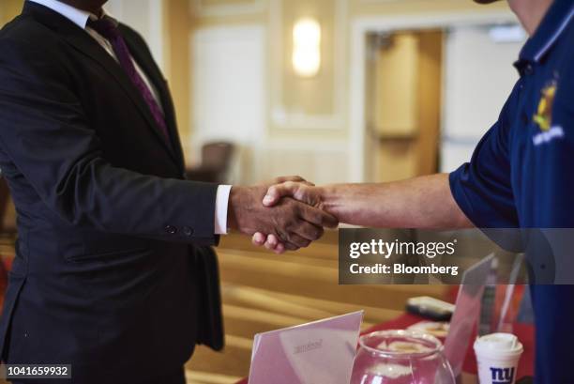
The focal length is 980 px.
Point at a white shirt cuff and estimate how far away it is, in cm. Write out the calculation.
Position in the image: (221, 209)
Edge pixels: (219, 234), (223, 185)
Size in pixels = √((223 − 219)² + (234 − 185)²) = 49 px
Physical size ≈ 7.5 cm
Distance = focal length × physical size / size in pixels = 980 × 7.5 / 49 = 150.0 cm
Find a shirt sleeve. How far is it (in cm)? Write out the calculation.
Position in the image: (487, 182)
Edge pixels: (484, 227), (503, 111)
Size in pixels = √((503 − 484)² + (227 − 111)²) = 118 px
Physical size ≈ 17.9 cm
Distance = focal length × physical size / size in pixels = 980 × 17.9 / 118 = 148.7 cm
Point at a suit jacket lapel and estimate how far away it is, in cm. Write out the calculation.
Position in the image: (159, 88)
Edge pixels: (120, 24), (184, 167)
Size in pixels = √((184 − 120)² + (167 − 24)²) = 157 px
Physical size ≈ 28.2 cm
Distance = focal length × physical size / size in pixels = 980 × 28.2 / 157 = 176.0 cm
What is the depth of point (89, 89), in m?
1.546
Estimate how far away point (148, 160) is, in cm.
160.7
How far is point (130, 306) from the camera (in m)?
1.567
